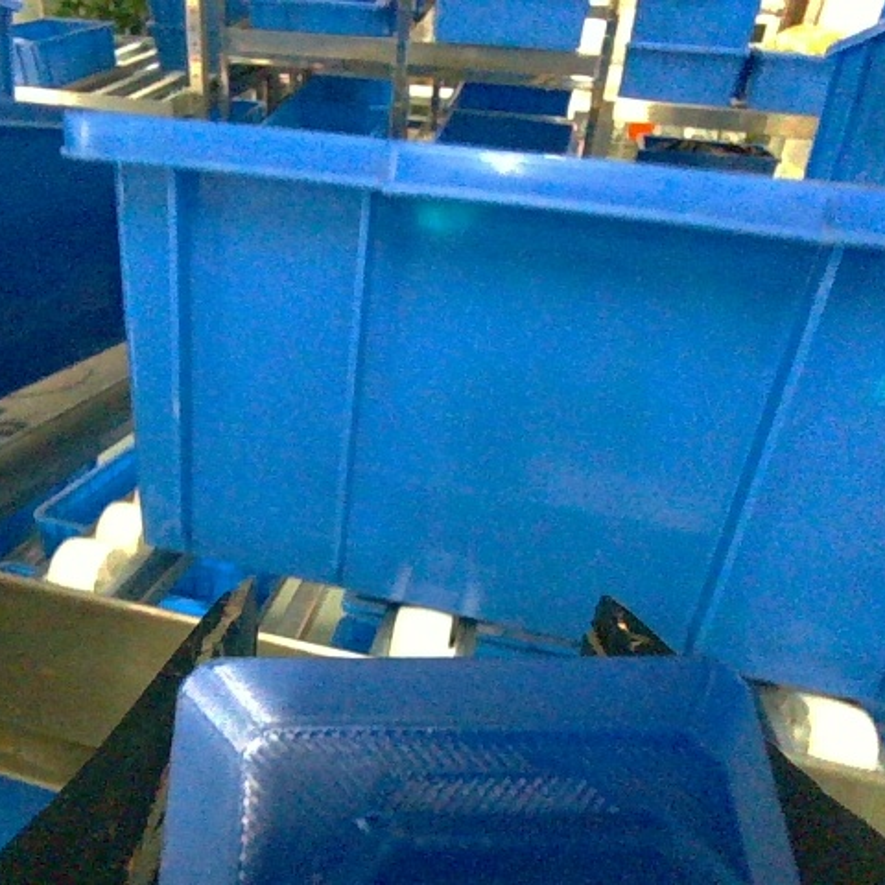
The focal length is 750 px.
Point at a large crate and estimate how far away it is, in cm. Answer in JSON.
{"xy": [511, 428], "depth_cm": 25.7}
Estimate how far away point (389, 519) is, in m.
0.279
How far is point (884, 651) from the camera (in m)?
0.257
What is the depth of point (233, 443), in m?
0.284
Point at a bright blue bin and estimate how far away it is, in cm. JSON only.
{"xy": [412, 773], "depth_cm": 6.0}
